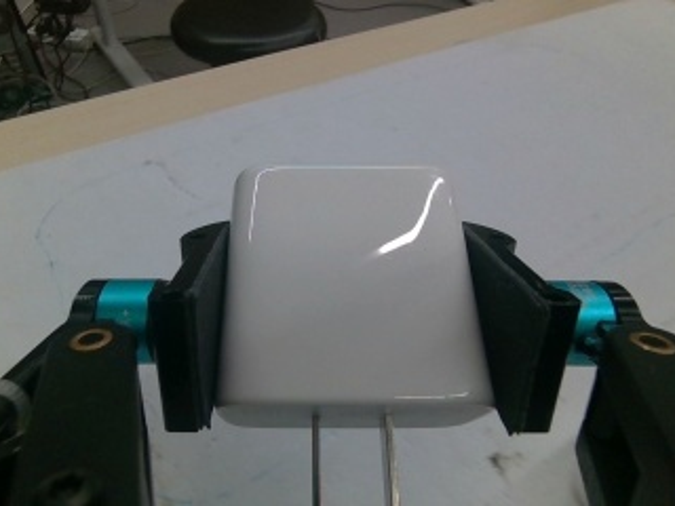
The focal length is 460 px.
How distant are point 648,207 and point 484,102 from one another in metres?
0.12

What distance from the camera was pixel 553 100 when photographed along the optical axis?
34.0cm

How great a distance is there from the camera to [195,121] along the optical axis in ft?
0.92

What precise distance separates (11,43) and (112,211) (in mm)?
1330

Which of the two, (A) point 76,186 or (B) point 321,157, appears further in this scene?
(B) point 321,157

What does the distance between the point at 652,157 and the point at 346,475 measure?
0.925 ft

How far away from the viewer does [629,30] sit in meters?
0.43

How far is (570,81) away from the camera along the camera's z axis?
0.36 metres

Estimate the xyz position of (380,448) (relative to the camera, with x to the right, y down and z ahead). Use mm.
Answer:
(15, 71, 169)

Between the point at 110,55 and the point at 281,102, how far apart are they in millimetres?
1436

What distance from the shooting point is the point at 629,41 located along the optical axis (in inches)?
16.47

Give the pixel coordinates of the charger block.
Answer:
[351, 302]

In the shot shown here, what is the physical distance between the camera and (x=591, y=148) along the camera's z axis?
0.30 metres

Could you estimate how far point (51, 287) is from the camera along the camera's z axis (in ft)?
0.63

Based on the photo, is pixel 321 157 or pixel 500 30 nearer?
pixel 321 157

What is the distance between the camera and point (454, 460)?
0.553ft

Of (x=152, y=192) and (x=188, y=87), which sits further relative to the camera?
(x=188, y=87)

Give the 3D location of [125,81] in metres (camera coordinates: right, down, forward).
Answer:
(-0.678, -0.550, 1.409)
